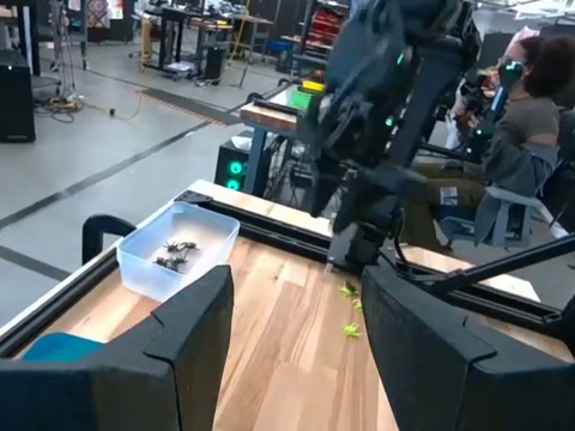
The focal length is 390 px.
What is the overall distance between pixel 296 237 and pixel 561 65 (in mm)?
1507

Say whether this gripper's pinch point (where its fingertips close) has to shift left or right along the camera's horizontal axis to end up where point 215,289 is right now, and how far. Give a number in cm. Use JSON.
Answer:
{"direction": "left", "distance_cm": 2.0}

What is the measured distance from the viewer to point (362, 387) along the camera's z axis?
49.3 centimetres

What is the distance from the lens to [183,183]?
2.926 metres

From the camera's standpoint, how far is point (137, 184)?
2746mm

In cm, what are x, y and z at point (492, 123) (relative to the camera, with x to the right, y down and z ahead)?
(88.7, -39.7, 172.8)

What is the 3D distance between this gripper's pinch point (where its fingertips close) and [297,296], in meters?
0.528

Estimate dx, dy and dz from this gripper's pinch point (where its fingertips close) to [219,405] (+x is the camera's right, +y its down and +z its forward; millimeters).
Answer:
(-79, 190, 313)

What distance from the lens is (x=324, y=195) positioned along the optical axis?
47.7 cm

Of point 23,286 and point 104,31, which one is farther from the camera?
point 104,31

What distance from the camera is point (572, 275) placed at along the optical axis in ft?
9.257

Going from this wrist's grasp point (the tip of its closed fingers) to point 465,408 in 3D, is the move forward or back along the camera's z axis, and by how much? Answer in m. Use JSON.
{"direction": "back", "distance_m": 0.047}

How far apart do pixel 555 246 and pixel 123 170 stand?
2.844 metres

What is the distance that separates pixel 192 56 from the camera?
5996mm

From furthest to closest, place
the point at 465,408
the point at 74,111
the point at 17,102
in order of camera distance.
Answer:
1. the point at 74,111
2. the point at 17,102
3. the point at 465,408

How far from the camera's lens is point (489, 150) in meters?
1.762

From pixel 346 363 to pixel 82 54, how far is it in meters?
6.012

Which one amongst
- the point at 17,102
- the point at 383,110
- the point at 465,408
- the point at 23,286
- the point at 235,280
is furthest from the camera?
the point at 17,102

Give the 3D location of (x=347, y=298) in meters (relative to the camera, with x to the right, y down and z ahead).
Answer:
(0.099, 0.138, 0.650)

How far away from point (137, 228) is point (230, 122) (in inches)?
164.15

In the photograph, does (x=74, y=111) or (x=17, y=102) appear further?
(x=74, y=111)

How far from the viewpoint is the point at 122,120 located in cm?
386.9

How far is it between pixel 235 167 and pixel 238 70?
14.695 ft

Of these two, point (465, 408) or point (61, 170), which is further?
point (61, 170)

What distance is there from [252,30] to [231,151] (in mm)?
4156

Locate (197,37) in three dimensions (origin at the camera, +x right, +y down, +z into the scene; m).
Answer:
(-1.385, -2.708, 5.840)

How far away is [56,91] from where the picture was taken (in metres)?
3.920
